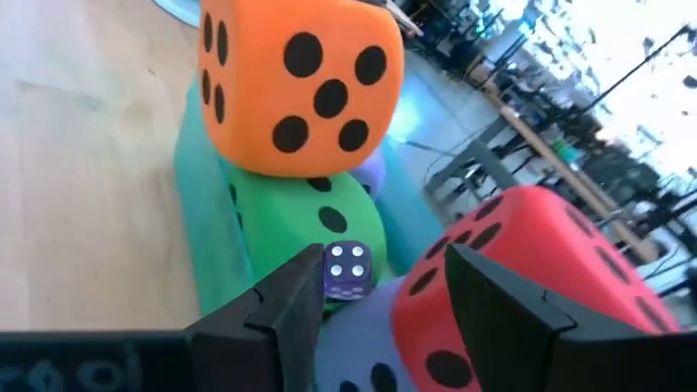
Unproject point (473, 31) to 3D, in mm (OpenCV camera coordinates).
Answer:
(1405, -1883, 3990)

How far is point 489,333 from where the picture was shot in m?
0.079

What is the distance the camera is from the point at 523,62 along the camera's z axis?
3.691m

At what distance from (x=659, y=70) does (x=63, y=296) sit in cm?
400.7

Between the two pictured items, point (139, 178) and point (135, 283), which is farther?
point (139, 178)

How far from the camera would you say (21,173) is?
18.3cm

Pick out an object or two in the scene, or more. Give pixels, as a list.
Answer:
- small purple die [347, 270]

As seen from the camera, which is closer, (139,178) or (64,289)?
(64,289)

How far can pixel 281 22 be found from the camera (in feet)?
0.424

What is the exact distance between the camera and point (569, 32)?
3421 mm

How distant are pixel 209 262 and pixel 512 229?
0.153 m

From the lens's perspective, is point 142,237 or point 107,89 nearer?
point 142,237

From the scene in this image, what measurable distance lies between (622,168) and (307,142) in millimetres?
2981

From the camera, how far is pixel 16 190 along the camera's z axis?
177 millimetres

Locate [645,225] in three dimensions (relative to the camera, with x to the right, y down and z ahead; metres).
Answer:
(1.803, 0.181, 2.129)

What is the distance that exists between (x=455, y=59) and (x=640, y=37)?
5.577 feet

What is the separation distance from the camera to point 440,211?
240.0cm

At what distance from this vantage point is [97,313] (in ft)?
0.537
